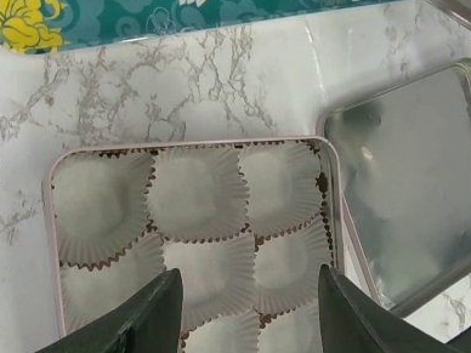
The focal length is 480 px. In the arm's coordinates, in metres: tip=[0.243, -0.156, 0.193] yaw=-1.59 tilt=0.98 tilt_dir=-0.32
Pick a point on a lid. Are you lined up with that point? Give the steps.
Lid: at (429, 194)
Spot straight below the gripper: (147, 259)
Offset right in the picture ≈ 0.257 m
Offset up in the picture ≈ 0.051 m
Picture right, in the arm's axes = (cos(yaw), sin(yaw)) = (cos(-1.59), sin(-1.59)) = (-0.019, -1.000)
Picture up, in the arm's axes = (-sin(yaw), cos(yaw)) = (1.000, -0.019)
Move = offset right × picture right + offset up × picture up = 0.257 × (-0.019, -1.000) + 0.051 × (1.000, -0.019) = (0.046, -0.258) m
Goal = tip + move = (0.243, -0.156) + (0.046, -0.258) = (0.289, -0.414) m
Length of the move = √(0.046² + (-0.258)²) = 0.262 m
Lined up (within 0.02 m)? 0.262 ≥ 0.02, so no
